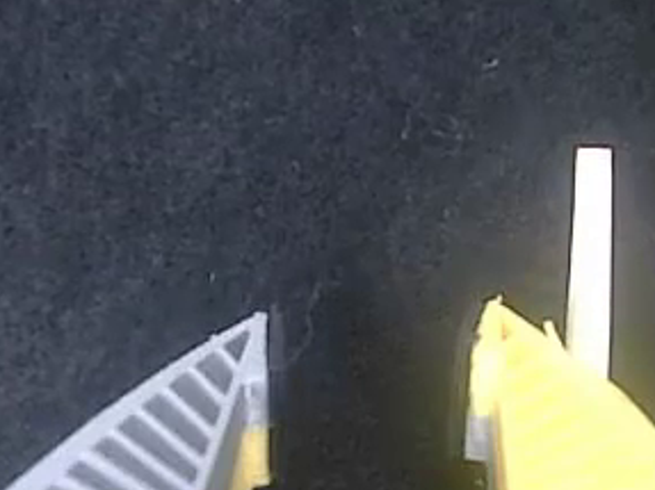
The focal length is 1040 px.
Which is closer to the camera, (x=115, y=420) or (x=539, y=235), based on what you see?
(x=115, y=420)

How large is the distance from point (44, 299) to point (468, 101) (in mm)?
59

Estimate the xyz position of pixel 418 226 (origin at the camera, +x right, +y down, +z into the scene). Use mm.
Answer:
(12, -2, 135)

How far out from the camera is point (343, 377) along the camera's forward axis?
0.449 feet

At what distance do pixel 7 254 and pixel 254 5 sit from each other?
0.143ft

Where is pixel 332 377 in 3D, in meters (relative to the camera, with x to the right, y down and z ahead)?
(0.001, 0.017, 0.137)

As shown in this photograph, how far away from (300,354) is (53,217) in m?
0.04

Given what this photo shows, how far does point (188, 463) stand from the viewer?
4.03 inches

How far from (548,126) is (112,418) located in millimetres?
66

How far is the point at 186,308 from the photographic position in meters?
0.13

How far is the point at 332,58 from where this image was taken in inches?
5.19

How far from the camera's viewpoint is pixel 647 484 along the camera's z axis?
9.7 centimetres

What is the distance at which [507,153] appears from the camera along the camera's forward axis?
0.14 meters

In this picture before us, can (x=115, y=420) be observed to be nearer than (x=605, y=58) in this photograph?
Yes

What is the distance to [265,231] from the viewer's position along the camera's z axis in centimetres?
13.4

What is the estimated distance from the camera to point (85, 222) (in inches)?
5.20

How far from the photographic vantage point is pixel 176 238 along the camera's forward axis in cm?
13.3

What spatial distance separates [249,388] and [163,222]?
29 millimetres

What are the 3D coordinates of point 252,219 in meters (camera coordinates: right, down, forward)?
(-0.010, -0.003, 0.134)
